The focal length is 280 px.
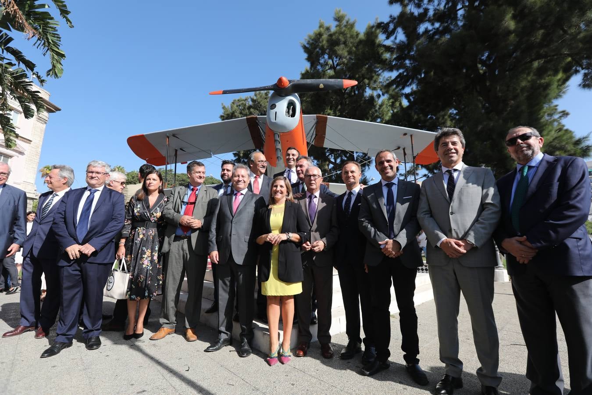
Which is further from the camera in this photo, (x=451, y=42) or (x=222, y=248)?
(x=451, y=42)

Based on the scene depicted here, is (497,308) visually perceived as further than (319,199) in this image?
Yes

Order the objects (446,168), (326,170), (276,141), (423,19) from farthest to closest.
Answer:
(326,170)
(423,19)
(276,141)
(446,168)

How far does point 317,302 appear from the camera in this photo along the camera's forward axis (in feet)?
8.82

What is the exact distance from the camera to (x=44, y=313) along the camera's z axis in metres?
3.14

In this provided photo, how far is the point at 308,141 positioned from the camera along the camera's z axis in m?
9.52

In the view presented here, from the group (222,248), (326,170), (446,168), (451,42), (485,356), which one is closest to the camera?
(485,356)

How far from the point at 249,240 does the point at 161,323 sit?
146 centimetres

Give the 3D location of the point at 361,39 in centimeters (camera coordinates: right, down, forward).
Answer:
(342, -816, 1462)

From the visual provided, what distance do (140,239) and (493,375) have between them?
3.29 meters

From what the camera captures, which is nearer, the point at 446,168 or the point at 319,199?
the point at 446,168

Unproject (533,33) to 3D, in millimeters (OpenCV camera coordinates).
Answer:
(7358, -5089, 8750)

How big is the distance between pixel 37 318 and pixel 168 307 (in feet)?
6.02

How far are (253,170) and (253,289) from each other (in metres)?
1.71

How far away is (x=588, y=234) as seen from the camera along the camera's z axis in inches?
71.1

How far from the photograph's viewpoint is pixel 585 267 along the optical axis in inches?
63.7

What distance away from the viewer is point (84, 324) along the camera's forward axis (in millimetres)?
2801

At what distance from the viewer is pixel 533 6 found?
28.7ft

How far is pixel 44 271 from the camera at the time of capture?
324 centimetres

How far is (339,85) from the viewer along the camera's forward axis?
734cm

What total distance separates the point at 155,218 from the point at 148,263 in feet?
1.56

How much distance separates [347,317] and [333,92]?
14925 mm

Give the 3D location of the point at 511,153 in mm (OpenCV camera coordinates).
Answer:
(1577, -319, 2062)
